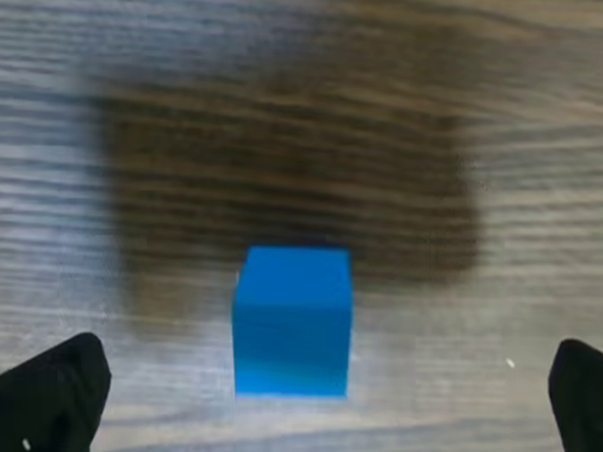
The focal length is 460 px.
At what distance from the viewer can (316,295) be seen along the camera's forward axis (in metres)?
0.10

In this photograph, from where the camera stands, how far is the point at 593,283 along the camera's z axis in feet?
0.40

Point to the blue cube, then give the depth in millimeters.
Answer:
(293, 321), 97 millimeters

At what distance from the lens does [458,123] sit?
108mm

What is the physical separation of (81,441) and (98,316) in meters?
0.04

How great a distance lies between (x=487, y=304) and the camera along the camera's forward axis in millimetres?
125

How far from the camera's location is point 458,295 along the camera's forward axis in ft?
0.41

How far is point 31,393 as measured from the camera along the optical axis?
0.08 meters

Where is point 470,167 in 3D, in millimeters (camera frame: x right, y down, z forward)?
(42, -15, 111)

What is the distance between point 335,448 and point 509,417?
0.06m

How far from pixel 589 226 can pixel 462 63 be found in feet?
0.18

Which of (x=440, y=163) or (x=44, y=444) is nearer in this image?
(x=44, y=444)

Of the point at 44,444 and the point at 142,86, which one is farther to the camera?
the point at 142,86

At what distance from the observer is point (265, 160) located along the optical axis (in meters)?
0.11

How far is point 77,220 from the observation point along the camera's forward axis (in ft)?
0.39

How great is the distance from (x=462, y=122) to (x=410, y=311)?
0.173 ft

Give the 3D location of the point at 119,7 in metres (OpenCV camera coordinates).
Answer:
(-0.039, -0.047, 0.100)

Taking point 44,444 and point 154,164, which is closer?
point 44,444
